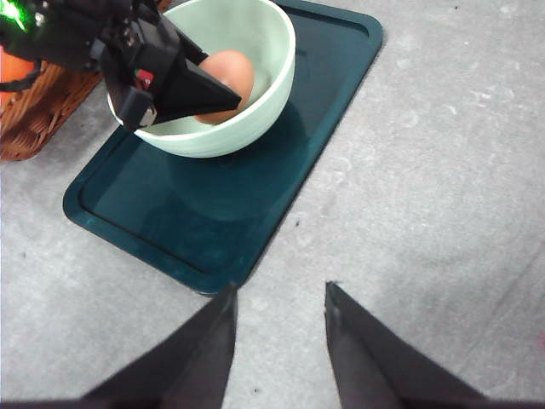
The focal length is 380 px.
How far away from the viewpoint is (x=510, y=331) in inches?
8.57

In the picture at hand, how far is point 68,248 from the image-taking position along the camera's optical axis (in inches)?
11.16

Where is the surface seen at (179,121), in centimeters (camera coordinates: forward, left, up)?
(29.9, 7.8, 6.4)

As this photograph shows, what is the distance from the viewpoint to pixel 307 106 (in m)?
0.304

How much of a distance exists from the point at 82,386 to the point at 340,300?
20.7 centimetres

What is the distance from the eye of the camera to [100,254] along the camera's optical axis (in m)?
0.277

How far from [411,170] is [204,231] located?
151 millimetres

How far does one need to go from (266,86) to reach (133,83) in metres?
0.119

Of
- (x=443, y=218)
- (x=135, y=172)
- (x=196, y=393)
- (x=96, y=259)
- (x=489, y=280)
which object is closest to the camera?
(x=196, y=393)

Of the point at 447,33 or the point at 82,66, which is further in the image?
the point at 447,33

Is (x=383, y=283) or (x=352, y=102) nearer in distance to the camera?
(x=383, y=283)

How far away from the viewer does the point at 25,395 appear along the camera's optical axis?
0.788ft

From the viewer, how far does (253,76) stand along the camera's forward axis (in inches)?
10.98

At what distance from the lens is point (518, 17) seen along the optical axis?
1.038 ft

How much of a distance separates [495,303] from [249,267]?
5.82 inches

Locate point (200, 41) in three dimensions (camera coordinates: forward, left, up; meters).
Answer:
(0.304, 0.062, 0.127)

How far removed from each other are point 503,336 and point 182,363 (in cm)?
20.5

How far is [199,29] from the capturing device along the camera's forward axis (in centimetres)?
29.9

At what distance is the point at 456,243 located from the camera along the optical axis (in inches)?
9.59

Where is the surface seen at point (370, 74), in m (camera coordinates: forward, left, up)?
(0.313, -0.073, 0.104)

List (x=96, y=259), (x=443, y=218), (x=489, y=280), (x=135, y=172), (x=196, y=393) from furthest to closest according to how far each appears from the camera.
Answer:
(x=135, y=172) > (x=96, y=259) > (x=443, y=218) > (x=489, y=280) > (x=196, y=393)

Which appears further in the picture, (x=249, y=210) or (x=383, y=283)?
(x=249, y=210)

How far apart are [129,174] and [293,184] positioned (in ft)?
0.430
